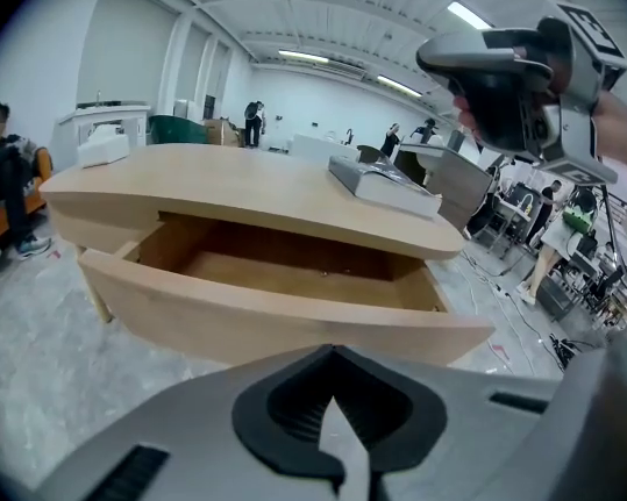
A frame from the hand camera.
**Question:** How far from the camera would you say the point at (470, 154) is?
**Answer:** roughly 4.14 m

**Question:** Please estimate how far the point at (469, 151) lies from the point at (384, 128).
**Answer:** roughly 3.08 m

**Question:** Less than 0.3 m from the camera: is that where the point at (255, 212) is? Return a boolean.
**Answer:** true

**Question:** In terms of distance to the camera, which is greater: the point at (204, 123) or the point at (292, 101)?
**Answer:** the point at (292, 101)

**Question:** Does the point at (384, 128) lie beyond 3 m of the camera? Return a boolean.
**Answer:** true

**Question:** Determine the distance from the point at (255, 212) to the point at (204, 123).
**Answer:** roughly 4.29 m

